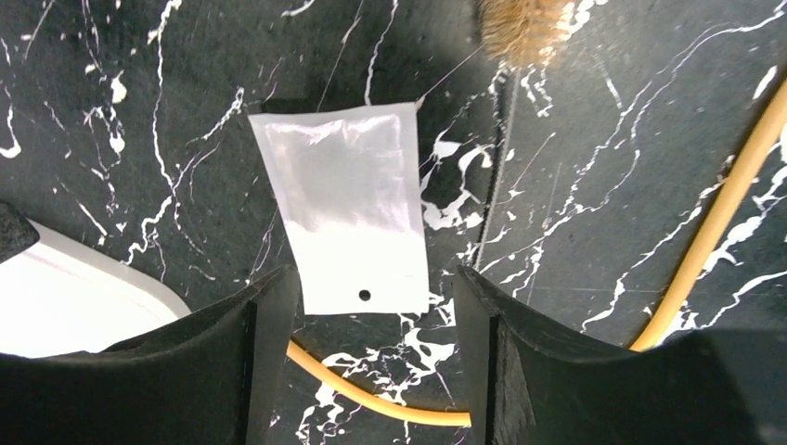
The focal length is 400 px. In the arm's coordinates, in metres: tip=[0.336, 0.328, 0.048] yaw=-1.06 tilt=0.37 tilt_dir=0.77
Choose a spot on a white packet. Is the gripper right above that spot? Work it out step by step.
White packet: at (340, 155)
Going straight down, the gripper lands at: (381, 235)
Gap right in the picture ≈ -0.015 m
Gap up in the picture ≈ 0.037 m
Picture right, in the arm's axes = (cos(yaw), sin(yaw)) = (cos(-1.06), sin(-1.06)) = (0.489, -0.872)
Picture up, in the arm's axes = (-sin(yaw), cos(yaw)) = (0.872, 0.489)
Move = gap right × picture right + gap up × picture up = -0.015 × (0.489, -0.872) + 0.037 × (0.872, 0.489) = (0.025, 0.031) m
Target = tip + move = (0.336, 0.328) + (0.025, 0.031) = (0.361, 0.359) m
Distance to move = √(0.025² + 0.031²) = 0.040 m
Lined up (within 0.02 m)? 0.040 ≥ 0.02, so no
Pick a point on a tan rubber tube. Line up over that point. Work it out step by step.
Tan rubber tube: at (690, 271)
Going straight down, the gripper lands at: (381, 235)
Gap right in the picture ≈ 0.132 m
Gap up in the picture ≈ -0.011 m
Picture right, in the arm's axes = (cos(yaw), sin(yaw)) = (cos(-1.06), sin(-1.06)) = (0.489, -0.872)
Picture up, in the arm's axes = (-sin(yaw), cos(yaw)) = (0.872, 0.489)
Move = gap right × picture right + gap up × picture up = 0.132 × (0.489, -0.872) + (-0.011) × (0.872, 0.489) = (0.055, -0.120) m
Target = tip + move = (0.336, 0.328) + (0.055, -0.120) = (0.391, 0.208) m
Distance to move = √(0.055² + (-0.120)²) = 0.132 m
Lined up already (within 0.02 m)? 0.132 ≥ 0.02, so no
